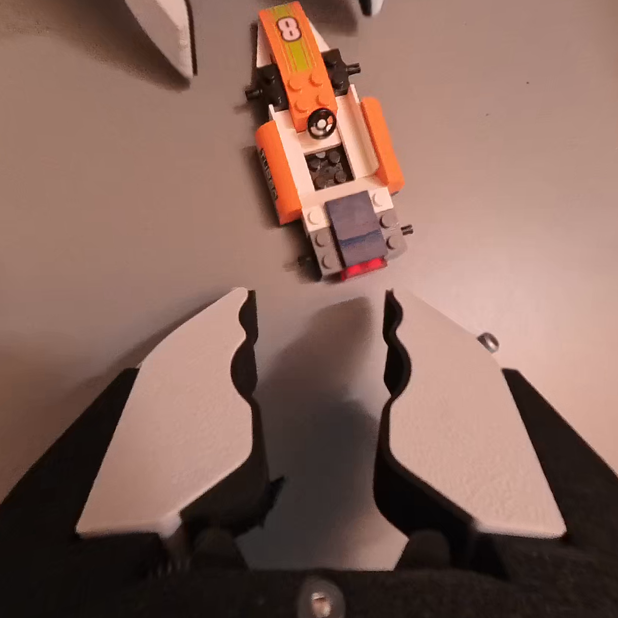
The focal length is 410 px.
What's the depth to the spot at 375,34? Round it. Answer: Around 7 inches.
Length of the straight line joining the spot at 39,210 and the spot at 292,64? Round it. Answer: Around 4 inches.
Let me check the distance from the spot at 332,533 to the spot at 550,79. Round it. Answer: Around 8 inches.
